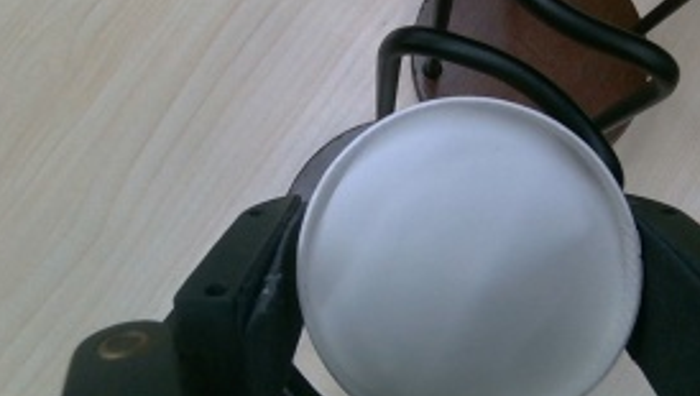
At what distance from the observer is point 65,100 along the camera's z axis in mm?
258

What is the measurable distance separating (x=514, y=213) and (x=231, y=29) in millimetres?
207

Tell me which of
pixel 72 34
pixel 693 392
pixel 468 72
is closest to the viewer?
pixel 693 392

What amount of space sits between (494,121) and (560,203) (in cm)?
1.6

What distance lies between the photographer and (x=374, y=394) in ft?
0.273

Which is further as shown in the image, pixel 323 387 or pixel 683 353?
pixel 323 387

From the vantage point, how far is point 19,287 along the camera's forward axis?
0.824 ft

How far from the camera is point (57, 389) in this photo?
247mm

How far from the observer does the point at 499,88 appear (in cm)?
23.8

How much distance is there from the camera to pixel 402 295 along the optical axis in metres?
0.084

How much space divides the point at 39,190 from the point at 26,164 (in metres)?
0.013

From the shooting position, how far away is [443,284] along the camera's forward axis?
84mm

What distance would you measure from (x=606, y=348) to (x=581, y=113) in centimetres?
4.4

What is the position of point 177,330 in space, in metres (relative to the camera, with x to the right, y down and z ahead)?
(-0.021, 0.017, 0.071)

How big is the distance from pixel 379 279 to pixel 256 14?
0.667ft

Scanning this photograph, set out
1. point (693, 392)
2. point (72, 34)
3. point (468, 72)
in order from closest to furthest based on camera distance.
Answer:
point (693, 392) → point (468, 72) → point (72, 34)

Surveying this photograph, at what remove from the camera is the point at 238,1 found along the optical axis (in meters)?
0.259

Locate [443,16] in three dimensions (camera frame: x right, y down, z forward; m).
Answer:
(0.031, -0.059, 0.179)

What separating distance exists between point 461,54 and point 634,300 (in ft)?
0.217

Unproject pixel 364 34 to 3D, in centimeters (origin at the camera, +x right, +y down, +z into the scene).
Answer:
(0.7, -7.5, 25.5)

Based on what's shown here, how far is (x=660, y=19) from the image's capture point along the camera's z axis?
8.39 inches

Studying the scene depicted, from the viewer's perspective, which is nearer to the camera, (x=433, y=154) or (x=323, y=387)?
(x=433, y=154)

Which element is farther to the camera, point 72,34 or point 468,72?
point 72,34
